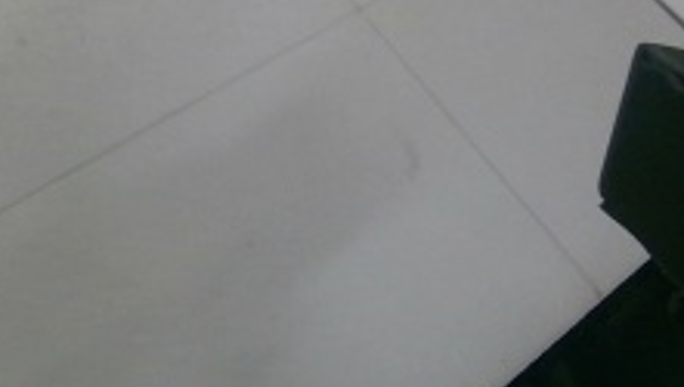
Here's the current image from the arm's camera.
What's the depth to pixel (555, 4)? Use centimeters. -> 23.0cm
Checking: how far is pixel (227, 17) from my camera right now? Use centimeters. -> 19.6cm
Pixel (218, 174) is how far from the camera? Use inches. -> 7.0in
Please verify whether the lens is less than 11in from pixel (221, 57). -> yes
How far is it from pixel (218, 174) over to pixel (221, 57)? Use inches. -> 1.5in
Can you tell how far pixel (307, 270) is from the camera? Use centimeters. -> 17.6cm
